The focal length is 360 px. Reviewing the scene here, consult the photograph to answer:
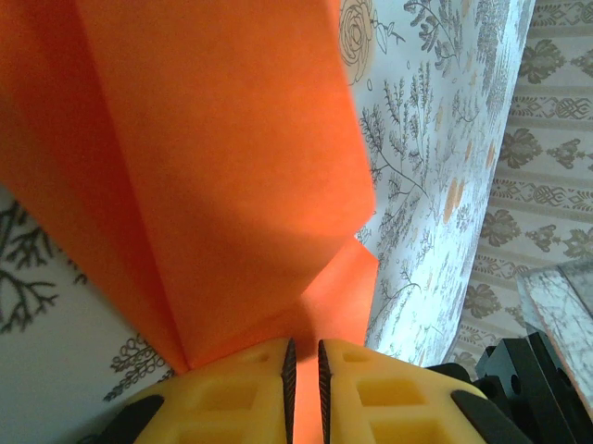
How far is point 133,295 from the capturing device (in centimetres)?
5.9

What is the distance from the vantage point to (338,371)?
0.071 m

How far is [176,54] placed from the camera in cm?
5.5

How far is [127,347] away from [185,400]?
14 mm

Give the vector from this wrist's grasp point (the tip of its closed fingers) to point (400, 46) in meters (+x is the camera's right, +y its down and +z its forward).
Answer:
(0.036, -0.100, 0.039)

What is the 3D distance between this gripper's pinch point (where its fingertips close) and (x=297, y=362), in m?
0.008

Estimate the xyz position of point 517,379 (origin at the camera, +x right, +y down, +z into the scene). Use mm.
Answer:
(78, 56, 127)

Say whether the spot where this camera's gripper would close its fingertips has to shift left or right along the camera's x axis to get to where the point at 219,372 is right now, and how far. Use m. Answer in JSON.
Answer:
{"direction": "left", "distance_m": 0.018}

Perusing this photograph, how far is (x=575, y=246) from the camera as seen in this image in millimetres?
574

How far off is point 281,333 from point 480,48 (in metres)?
0.264

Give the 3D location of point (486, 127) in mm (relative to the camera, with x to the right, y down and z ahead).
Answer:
(197, -101, 378)

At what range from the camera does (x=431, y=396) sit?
2.45 inches

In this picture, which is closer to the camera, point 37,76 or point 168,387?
point 37,76

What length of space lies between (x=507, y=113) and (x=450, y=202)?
1.079 ft

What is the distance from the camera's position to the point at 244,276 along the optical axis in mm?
76

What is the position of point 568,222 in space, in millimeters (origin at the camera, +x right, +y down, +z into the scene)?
(433, 0, 576)

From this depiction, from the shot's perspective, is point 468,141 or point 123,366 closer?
point 123,366

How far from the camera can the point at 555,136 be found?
1.888 ft

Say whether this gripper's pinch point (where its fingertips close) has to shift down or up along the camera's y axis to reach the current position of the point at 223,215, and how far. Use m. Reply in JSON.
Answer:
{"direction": "up", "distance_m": 0.036}

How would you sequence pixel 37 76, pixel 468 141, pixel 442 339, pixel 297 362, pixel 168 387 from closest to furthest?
pixel 37 76 → pixel 168 387 → pixel 297 362 → pixel 468 141 → pixel 442 339

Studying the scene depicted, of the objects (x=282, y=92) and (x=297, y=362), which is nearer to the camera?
(x=282, y=92)

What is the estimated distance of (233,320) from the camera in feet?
0.252

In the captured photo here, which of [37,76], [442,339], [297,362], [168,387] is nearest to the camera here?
[37,76]

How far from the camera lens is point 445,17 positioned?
0.562ft

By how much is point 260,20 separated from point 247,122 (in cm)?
1.8

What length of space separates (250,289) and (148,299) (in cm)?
2.3

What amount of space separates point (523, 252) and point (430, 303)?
15.62 inches
